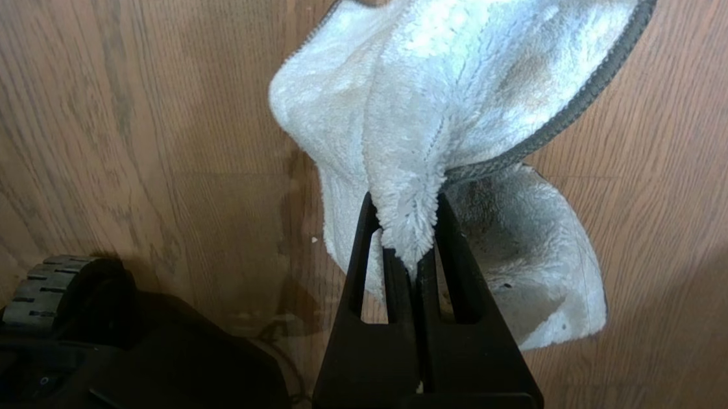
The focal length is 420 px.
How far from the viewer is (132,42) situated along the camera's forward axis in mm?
416

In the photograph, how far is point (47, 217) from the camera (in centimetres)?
49.3

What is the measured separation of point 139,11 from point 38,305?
30.1 cm

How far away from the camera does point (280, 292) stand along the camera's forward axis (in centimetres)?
52.4

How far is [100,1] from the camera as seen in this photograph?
40.3cm

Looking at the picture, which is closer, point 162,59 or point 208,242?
point 162,59

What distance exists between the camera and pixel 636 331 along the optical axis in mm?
532

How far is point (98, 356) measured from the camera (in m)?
0.35

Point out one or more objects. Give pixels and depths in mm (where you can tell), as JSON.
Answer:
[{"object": "ribbed wheel", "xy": [45, 292], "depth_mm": 413}, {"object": "cloth", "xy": [446, 103]}, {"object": "floor", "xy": [116, 103], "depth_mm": 439}]

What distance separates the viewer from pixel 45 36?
415mm

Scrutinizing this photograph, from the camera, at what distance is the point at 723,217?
1.535 feet

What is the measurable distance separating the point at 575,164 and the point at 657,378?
1.129ft

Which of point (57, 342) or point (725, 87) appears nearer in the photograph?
point (57, 342)

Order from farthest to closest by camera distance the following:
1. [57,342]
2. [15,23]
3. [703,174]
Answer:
[703,174]
[15,23]
[57,342]

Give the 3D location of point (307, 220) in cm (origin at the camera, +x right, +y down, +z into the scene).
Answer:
(-6.6, 1.8, 48.6)

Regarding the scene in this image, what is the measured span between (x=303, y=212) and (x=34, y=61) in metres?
0.31

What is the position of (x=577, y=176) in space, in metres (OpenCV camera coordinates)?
(0.238, -0.032, 0.461)

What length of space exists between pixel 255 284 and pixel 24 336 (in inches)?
8.91
